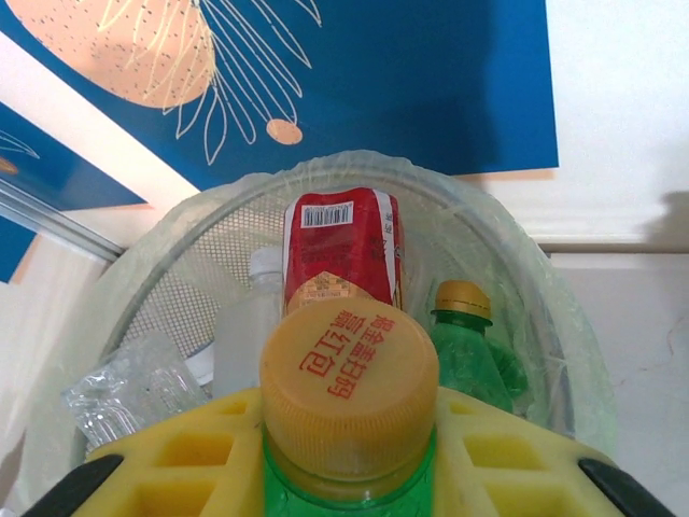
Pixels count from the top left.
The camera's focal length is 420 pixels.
Question: If a box is put right beside the white cap located at [266, 259] on its right-hand side in the picture, is it horizontally closer to the green bottle located at [469, 372] than the white cap located at [266, 259] is?
Answer: yes

Question: Panning which way, left or right, would carry the green bottle located at [469, 372] out of view before it ever reaches the centre?
Answer: left

Question: Viewed upside down, would the white cap located at [266, 259] look higher in the photo than the green bottle located at [469, 372]?
Answer: no

